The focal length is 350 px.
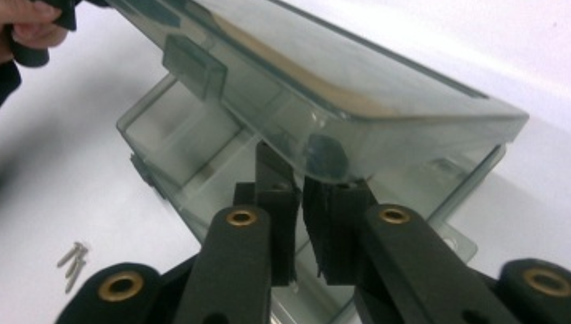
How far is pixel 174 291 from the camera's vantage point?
2.50 inches

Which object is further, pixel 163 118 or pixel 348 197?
pixel 163 118

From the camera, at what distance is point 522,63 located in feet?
0.681

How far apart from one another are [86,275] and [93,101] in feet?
0.588

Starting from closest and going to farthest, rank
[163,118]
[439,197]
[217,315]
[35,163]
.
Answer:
[217,315] → [439,197] → [163,118] → [35,163]

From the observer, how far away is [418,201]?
0.190 meters

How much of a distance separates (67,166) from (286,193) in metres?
0.294

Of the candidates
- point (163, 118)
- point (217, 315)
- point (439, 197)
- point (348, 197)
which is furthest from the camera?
point (163, 118)

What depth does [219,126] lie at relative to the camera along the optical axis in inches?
9.32

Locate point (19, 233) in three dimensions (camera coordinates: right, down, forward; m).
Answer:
(-0.226, 0.061, 0.282)

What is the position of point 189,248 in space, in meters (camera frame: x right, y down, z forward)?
(-0.063, 0.056, 0.220)

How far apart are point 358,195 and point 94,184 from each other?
262 millimetres

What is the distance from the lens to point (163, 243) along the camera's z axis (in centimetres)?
22.8

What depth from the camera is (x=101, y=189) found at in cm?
27.3

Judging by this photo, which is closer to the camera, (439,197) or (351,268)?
(351,268)

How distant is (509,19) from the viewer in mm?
224

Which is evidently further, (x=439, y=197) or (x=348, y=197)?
(x=439, y=197)

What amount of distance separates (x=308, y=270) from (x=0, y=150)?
0.362 meters

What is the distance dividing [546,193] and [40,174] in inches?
14.96

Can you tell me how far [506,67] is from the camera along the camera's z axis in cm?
21.0

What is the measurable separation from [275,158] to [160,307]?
0.168 ft

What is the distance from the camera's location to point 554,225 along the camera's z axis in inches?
6.55

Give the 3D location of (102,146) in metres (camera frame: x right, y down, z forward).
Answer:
(-0.161, -0.014, 0.298)
